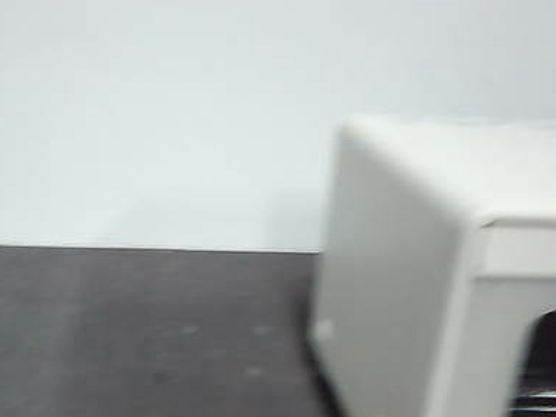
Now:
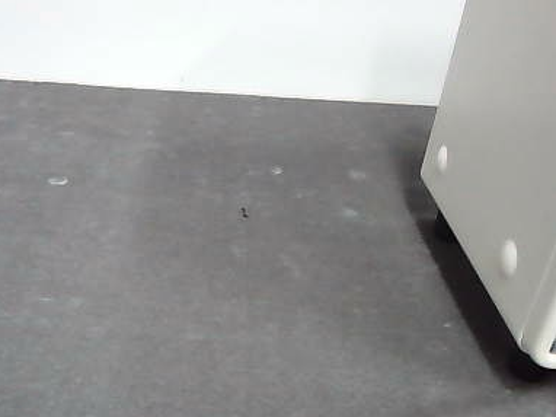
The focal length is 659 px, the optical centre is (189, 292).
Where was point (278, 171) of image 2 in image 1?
[190, 330]
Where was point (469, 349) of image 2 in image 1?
out of view
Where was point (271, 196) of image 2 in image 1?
[184, 358]
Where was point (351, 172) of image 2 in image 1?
[255, 328]
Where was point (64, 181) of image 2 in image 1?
out of view
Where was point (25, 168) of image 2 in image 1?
out of view
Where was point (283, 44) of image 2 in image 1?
[190, 206]
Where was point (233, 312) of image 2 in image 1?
out of view
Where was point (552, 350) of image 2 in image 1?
out of view
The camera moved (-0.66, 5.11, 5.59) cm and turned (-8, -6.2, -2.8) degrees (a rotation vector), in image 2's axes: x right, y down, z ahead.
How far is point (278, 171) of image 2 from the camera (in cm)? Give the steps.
In image 1: (190, 330)
Lens distortion: small
Without the rotation = (190, 330) rotated by (8, 6.2, 2.8) degrees = (262, 239)
Parallax in y = 239 - 171 = 68 px
Pixels from centre = 239 - 292 = -53 px
Depth = (focal length · move down - pixels from centre · move ahead) / parallax = (659 · 5.11 - (-53) · 5.59) / 68 = (3367.49 - (-296.27)) / 68 = 3663.76 / 68 = 53.9 cm
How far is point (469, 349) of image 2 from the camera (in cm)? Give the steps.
In image 1: out of view, so can't triangulate
Depth ≈ 35.0 cm
